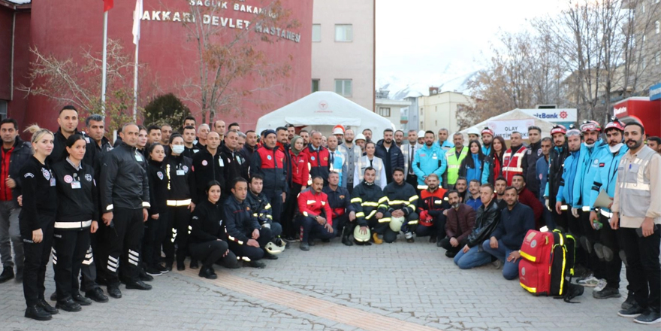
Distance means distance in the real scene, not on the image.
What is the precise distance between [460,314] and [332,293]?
5.65ft

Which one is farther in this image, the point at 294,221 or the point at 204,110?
the point at 204,110

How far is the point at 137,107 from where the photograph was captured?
16125mm

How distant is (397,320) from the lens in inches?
237

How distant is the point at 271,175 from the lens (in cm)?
1028

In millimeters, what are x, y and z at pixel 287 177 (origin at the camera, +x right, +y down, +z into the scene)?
(-863, 248, 11016)

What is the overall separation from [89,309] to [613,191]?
20.2ft

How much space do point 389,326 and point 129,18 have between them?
19.2m

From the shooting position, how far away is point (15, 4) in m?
23.0

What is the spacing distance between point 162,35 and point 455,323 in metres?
19.1

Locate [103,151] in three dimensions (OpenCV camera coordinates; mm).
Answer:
(-2984, -182, 7242)

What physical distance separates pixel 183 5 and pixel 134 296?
51.9 ft

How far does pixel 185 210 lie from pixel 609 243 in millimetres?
5728

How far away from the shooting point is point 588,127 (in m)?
7.11

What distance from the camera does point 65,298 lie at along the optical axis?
6.07 metres

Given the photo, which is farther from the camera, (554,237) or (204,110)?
(204,110)

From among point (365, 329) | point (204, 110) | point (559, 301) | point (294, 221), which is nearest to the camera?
point (365, 329)

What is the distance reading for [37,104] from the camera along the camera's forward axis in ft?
74.4

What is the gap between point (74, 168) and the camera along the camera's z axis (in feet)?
20.0

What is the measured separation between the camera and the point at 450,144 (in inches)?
496

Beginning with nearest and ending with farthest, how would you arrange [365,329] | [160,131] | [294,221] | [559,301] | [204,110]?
1. [365,329]
2. [559,301]
3. [160,131]
4. [294,221]
5. [204,110]

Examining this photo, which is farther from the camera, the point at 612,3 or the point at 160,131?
the point at 612,3

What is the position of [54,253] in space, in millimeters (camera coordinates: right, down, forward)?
(-3089, 988, 6172)
